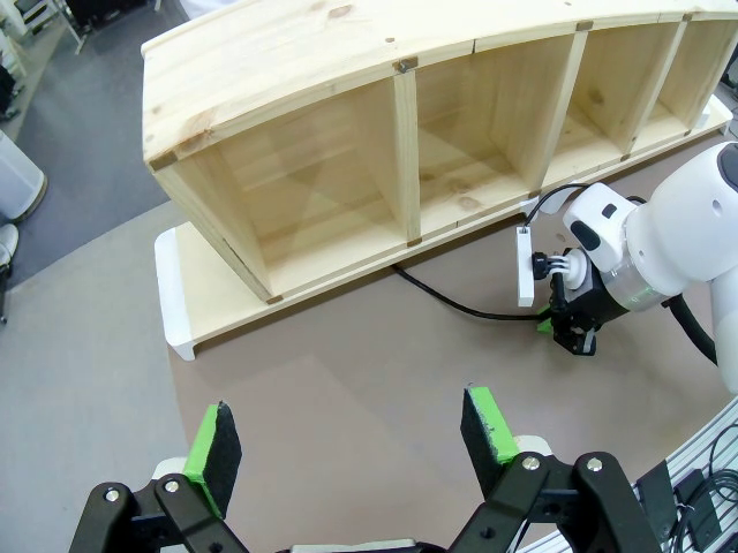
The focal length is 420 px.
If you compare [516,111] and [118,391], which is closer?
[516,111]

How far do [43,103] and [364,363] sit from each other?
2.410 meters

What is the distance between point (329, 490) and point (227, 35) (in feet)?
1.686

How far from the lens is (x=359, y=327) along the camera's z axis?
551 millimetres

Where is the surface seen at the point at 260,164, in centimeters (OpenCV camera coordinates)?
(-15.1, -16.5, 55.4)

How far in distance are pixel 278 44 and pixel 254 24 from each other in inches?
2.20

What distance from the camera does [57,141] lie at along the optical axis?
1444 millimetres

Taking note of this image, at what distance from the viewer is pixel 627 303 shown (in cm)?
32.9

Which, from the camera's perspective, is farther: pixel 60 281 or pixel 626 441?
pixel 60 281

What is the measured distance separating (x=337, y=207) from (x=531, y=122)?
27.6cm

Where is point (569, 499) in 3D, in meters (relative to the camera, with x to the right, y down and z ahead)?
(0.051, 0.056, 0.088)

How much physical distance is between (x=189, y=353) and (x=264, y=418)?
146 mm

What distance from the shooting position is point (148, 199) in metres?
1.180

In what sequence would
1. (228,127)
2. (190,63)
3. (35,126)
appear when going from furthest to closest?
1. (35,126)
2. (190,63)
3. (228,127)

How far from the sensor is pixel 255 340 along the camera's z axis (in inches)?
22.11

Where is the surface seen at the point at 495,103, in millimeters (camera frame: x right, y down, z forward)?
(174, -246, 520)

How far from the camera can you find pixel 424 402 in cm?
50.1

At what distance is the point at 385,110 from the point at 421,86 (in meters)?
0.237

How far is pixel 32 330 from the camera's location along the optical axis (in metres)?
0.901

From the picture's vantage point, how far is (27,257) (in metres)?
1.169

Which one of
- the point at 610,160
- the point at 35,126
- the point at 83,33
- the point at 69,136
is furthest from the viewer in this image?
the point at 83,33

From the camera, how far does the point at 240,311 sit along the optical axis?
0.533 meters
